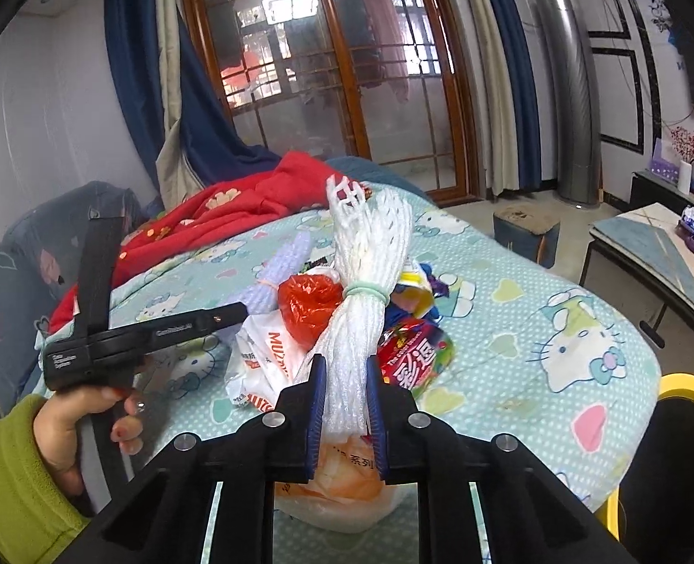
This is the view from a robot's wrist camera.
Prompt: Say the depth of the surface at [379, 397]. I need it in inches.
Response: 3.5 inches

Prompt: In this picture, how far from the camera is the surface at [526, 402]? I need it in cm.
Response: 15.0 centimetres

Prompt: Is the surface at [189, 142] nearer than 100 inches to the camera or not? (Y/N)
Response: Y

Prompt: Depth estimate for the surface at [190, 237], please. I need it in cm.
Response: 49.8 centimetres

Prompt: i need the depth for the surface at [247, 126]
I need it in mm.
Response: 1532 millimetres

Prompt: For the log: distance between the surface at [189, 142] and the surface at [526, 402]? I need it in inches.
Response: 59.0 inches

